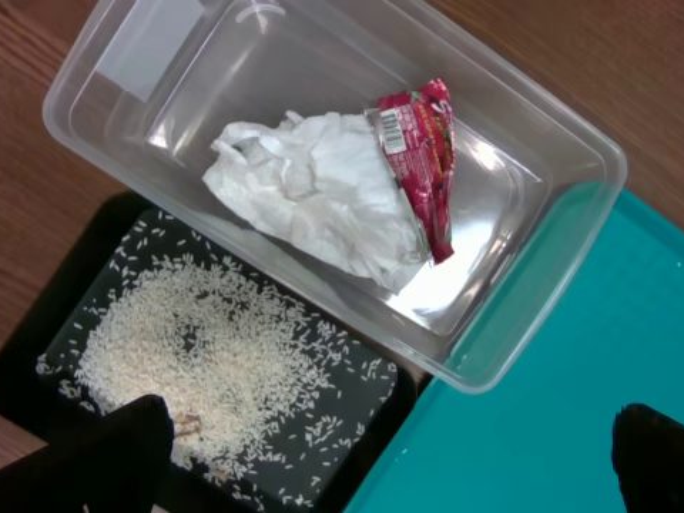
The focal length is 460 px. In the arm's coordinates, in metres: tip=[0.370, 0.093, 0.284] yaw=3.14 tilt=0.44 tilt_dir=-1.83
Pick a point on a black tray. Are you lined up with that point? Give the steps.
Black tray: pixel (24, 398)
Going straight down, the gripper lands at: (353, 287)
Offset right in the image ≈ -0.254 m
Offset up in the image ≈ -0.086 m
Image right, in the arm's axes = (cos(yaw), sin(yaw)) = (cos(3.14), sin(3.14)) = (-1.000, 0.002)
Image up, in the arm's axes = (-sin(yaw), cos(yaw)) = (-0.002, -1.000)
Move = offset right × image right + offset up × image up = -0.254 × (-1.000, 0.002) + (-0.086) × (-0.002, -1.000) = (0.254, 0.085) m
Goal = tip + move = (0.370, 0.093) + (0.254, 0.085) = (0.624, 0.178) m
Distance to move = √(0.254² + 0.085²) = 0.268 m
Lined up (within 0.02 m)? 0.268 ≥ 0.02, so no
